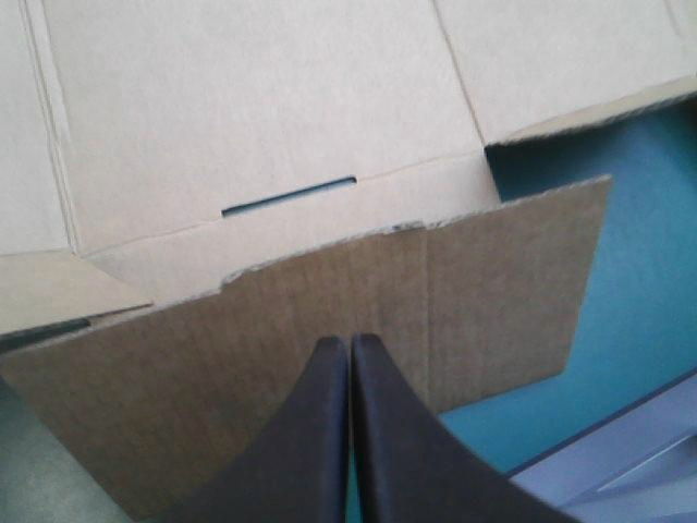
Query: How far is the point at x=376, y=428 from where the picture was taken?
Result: It's roughly 80 mm from the lens.
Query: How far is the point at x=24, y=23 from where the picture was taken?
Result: It's roughly 239 mm from the lens.
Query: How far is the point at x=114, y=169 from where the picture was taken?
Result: It's roughly 231 mm from the lens.
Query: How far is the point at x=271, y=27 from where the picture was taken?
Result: It's roughly 250 mm from the lens.
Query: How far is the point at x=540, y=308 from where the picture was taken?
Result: It's roughly 195 mm from the lens.
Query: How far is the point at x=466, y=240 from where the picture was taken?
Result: It's roughly 162 mm from the lens.
